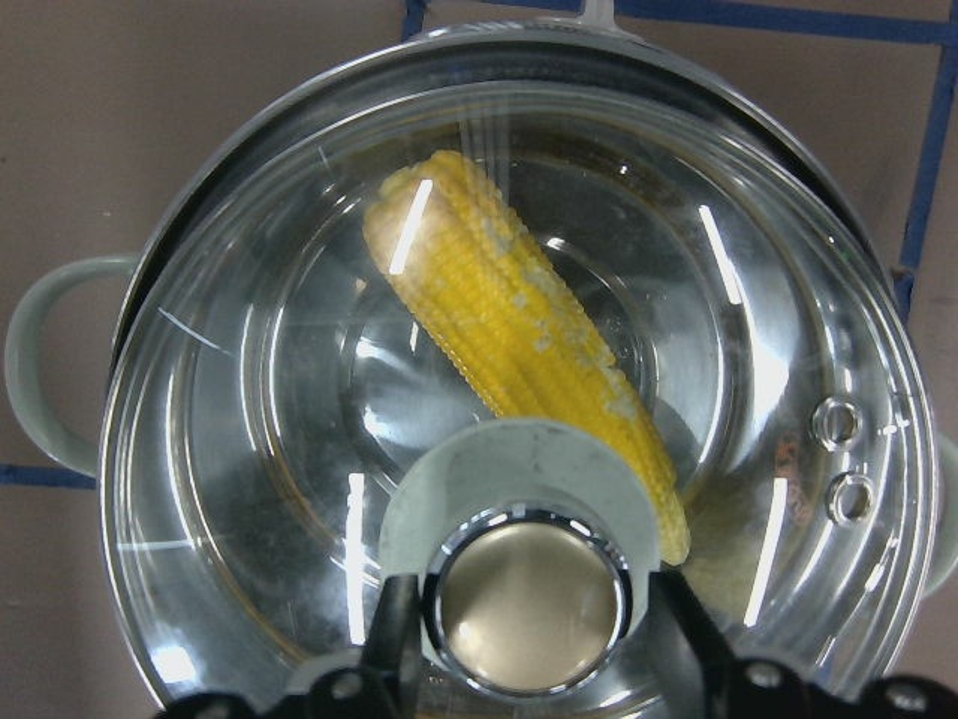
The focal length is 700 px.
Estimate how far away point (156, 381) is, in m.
0.201
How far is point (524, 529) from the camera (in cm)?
14.1
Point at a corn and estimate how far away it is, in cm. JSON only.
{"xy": [454, 250], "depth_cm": 22.9}
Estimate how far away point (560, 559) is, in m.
0.141
